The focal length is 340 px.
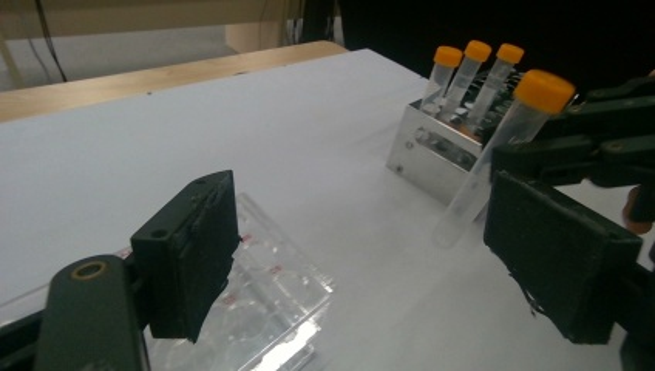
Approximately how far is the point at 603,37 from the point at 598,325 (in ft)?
3.41

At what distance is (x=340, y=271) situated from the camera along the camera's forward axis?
25.0 centimetres

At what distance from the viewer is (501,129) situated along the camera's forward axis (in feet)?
0.53

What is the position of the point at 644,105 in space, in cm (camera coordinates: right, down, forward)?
(15.6, -3.9, 16.4)

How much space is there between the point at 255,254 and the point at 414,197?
204 mm

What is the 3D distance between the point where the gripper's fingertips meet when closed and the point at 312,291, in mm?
67

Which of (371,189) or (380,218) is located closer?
(380,218)

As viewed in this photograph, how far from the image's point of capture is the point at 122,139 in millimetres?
320

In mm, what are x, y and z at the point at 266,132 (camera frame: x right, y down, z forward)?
(-67, -59, 370)

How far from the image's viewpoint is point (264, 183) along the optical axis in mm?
309

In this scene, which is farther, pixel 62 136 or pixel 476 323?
pixel 62 136

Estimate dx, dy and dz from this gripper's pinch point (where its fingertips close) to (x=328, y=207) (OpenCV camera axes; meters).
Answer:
(-0.009, 0.018, 0.187)

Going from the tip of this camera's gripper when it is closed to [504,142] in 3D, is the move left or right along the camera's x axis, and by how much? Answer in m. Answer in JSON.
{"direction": "right", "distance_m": 0.076}

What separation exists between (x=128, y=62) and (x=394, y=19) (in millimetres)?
1486

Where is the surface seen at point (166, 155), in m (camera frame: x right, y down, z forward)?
(-0.151, -0.028, 0.313)

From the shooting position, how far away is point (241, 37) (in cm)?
208.4

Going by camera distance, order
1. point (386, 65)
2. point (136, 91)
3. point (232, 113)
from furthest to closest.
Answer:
1. point (386, 65)
2. point (136, 91)
3. point (232, 113)

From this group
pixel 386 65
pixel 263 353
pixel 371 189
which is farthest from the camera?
pixel 386 65

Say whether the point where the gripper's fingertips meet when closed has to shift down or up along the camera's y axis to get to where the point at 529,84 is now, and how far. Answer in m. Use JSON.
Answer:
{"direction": "up", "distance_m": 0.046}

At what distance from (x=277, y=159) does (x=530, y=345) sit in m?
0.26

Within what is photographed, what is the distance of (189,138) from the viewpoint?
1.112 feet

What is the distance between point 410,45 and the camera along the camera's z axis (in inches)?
49.37

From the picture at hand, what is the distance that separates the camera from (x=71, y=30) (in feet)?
4.03

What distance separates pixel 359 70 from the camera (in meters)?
0.55

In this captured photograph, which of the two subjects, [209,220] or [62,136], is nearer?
[209,220]

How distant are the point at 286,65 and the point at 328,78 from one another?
0.314 ft

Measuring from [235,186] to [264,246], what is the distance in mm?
142
